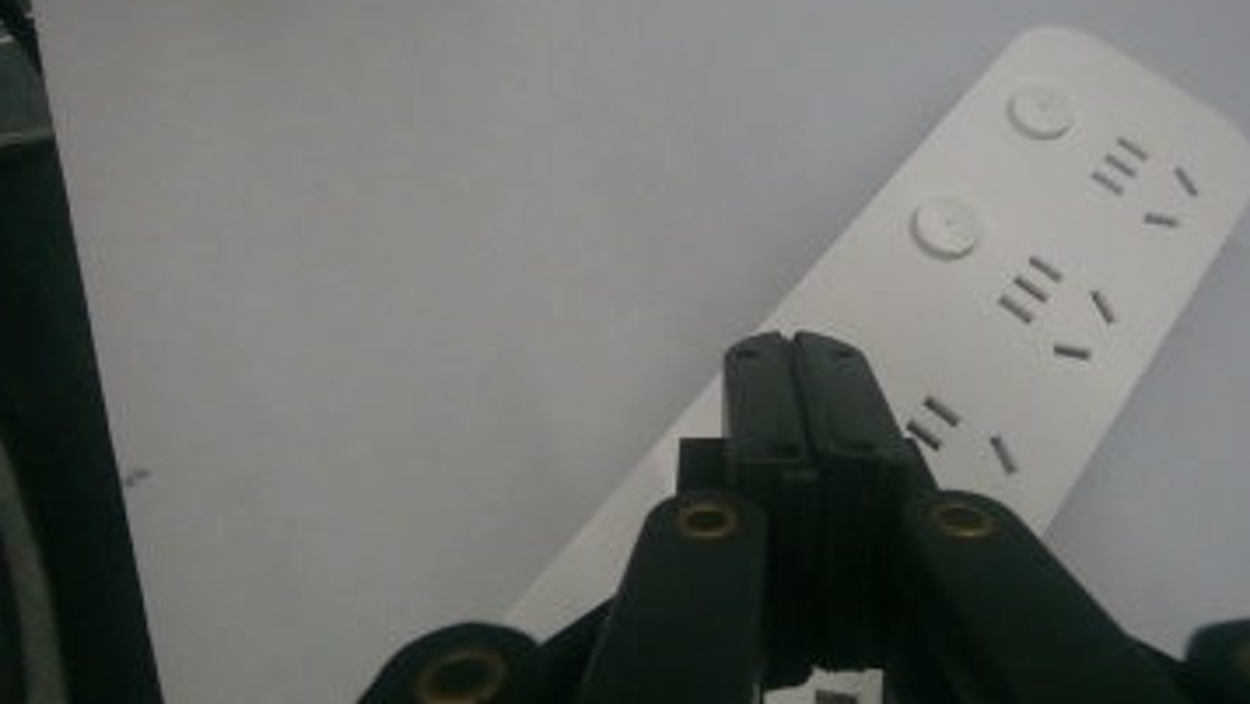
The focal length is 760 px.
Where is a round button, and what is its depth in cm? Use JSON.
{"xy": [947, 225], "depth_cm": 16.8}
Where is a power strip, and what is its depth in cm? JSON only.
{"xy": [1010, 278], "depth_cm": 16.6}
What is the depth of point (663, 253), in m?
0.198
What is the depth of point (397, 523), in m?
0.167
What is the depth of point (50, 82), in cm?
20.5
